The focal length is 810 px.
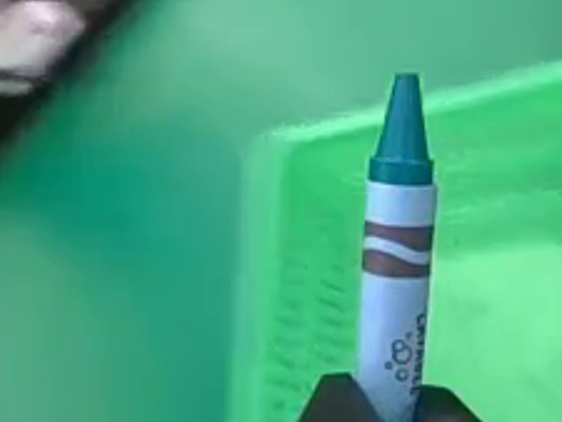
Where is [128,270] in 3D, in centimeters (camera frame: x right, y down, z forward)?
(-6.8, 2.8, 36.6)

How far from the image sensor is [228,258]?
0.340 metres

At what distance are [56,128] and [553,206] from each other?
0.265 metres

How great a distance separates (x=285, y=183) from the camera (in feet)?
0.875

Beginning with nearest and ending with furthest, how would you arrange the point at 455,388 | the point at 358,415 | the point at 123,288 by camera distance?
the point at 358,415 → the point at 455,388 → the point at 123,288

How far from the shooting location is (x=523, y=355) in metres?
0.257

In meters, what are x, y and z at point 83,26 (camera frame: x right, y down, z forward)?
(-0.103, -0.096, 0.437)

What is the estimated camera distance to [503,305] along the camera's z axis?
267 millimetres

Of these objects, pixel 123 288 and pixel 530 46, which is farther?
pixel 123 288

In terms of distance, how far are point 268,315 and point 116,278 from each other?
0.140 m

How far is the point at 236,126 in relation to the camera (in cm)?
36.7

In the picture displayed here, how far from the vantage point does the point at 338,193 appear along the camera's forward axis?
283 millimetres

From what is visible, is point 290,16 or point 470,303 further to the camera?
point 290,16

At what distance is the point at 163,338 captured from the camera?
342 millimetres

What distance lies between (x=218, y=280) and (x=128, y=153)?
9.2cm

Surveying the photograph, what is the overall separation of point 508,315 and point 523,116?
0.066 m

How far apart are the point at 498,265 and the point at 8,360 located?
0.778 feet

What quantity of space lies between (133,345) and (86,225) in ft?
0.237

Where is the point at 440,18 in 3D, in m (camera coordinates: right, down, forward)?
(0.065, -0.077, 0.333)

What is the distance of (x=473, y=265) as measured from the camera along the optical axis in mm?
277

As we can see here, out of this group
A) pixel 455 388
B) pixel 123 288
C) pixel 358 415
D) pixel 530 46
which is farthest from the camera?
pixel 123 288

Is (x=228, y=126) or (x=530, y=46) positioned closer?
(x=530, y=46)

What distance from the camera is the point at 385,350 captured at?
0.312 ft
